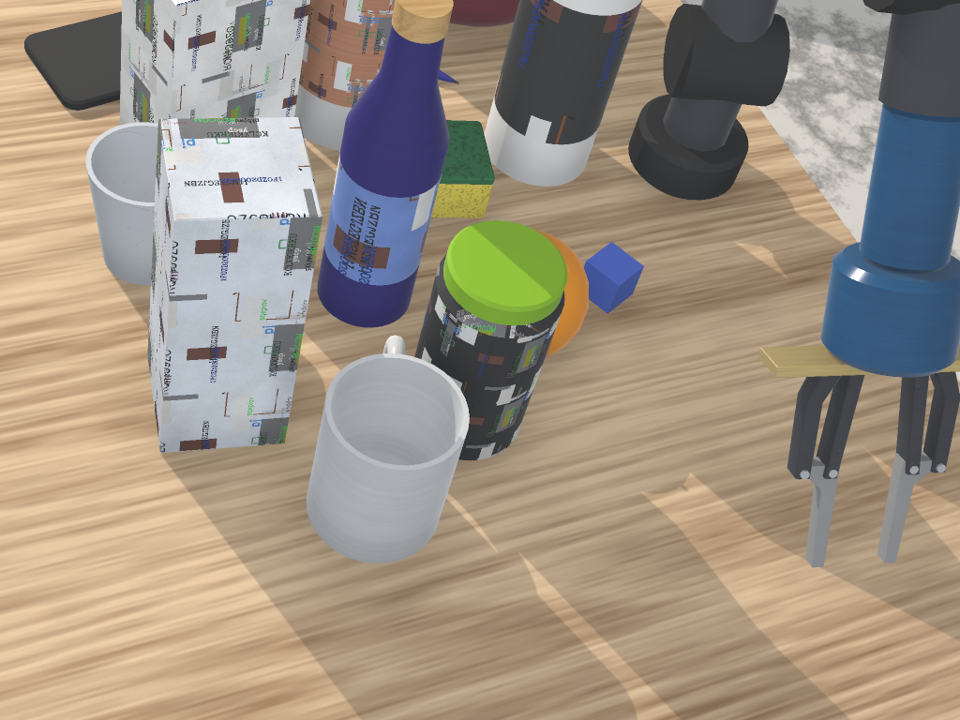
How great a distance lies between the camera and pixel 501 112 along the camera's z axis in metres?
1.031

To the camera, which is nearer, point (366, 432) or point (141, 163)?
point (366, 432)

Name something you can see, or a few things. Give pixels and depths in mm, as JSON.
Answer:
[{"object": "jar", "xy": [494, 324], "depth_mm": 800}, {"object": "box", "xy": [229, 278], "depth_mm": 752}]

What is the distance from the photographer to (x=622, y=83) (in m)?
1.145

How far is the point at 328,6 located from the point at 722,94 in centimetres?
26.8

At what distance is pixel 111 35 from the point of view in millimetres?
1055

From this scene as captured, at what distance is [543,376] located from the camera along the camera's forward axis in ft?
3.106

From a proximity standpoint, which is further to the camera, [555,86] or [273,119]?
[555,86]

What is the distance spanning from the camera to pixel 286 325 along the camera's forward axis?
0.791 metres

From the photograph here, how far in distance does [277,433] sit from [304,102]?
0.265 m

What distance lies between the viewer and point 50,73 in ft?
3.342

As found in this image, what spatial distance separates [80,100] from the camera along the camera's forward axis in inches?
39.69

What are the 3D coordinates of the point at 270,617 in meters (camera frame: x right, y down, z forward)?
(-0.111, 0.137, 0.804)

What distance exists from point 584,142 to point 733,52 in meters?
0.117

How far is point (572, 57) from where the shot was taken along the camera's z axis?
96.8cm

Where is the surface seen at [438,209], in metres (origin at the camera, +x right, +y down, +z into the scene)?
(-0.028, -0.100, 1.008)

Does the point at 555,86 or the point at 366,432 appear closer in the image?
the point at 366,432

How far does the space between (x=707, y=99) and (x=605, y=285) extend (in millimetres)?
154
